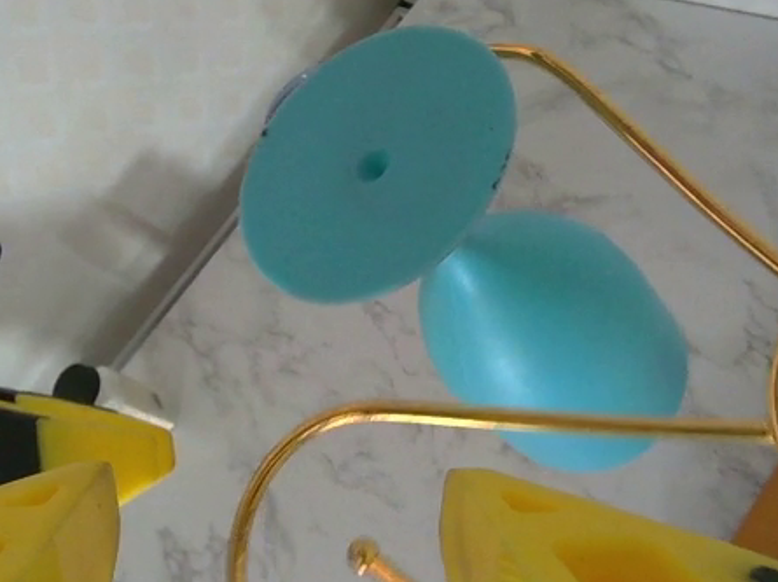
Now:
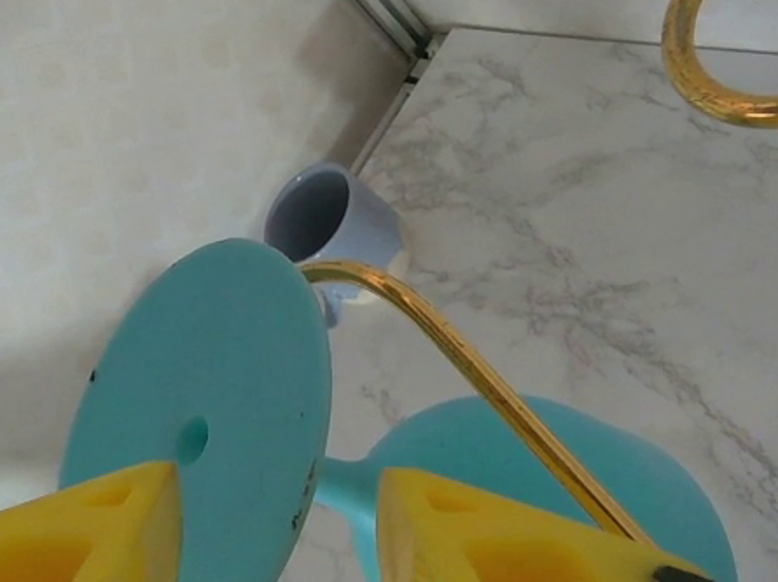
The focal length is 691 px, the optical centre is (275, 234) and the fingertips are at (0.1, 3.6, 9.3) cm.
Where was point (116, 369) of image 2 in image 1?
[285, 128]
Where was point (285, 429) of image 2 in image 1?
[474, 140]
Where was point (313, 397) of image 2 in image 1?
[502, 117]
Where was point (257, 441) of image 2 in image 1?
[446, 151]
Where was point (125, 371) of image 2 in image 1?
[295, 129]
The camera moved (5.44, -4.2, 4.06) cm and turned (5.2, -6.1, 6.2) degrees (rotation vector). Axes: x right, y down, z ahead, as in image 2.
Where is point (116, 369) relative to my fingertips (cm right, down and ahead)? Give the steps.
In image 1: (285, 128)
Lens distortion: small
Without the rotation = (285, 128) rotated by (-5.2, 6.1, -6.2) degrees = (350, 187)
Disparity in x = 350 − 116 = 234 px
Pixels from centre = 350 − 275 = 75 px
Depth = (focal length × move right − pixels from centre × move ahead) / disparity = (691 × 5.44 − 75 × 4.06) / 234 = (3759.04 − 304.5) / 234 = 3454.54 / 234 = 14.8 cm
Right of the camera = (x − centre x) × depth / focal length = (116 − 275) × 14.8 / 691 = -3.4 cm
Down from the camera = (y − centre y) × depth / focal length = (369 − 234) × 14.8 / 691 = 2.9 cm
Offset = (right, down, depth) − fingertips = (-3.4, 2.9, 14.8) − (0.1, 3.6, 9.3) = (-3.5, -0.7, 5.5) cm
Between the fingers? no
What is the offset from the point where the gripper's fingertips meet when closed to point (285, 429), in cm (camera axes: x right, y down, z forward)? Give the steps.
In image 1: (474, 140)
Lens distortion: small
Without the rotation = (474, 140) rotated by (-5.2, 6.1, -6.2) degrees = (546, 175)
Disparity in x = 546 − 285 = 261 px
Pixels from centre = 546 − 275 = 271 px
Depth = (focal length × move right − pixels from centre × move ahead) / disparity = (691 × 5.44 − 271 × 4.06) / 261 = (3759.04 − 1100.26) / 261 = 2658.78 / 261 = 10.2 cm
Right of the camera = (x − centre x) × depth / focal length = (285 − 275) × 10.2 / 691 = 0.1 cm
Down from the camera = (y − centre y) × depth / focal length = (429 − 234) × 10.2 / 691 = 2.9 cm
Offset = (right, down, depth) − fingertips = (0.1, 2.9, 10.2) − (0.1, 3.6, 9.3) = (0.0, -0.7, 0.9) cm
Between the fingers? maybe
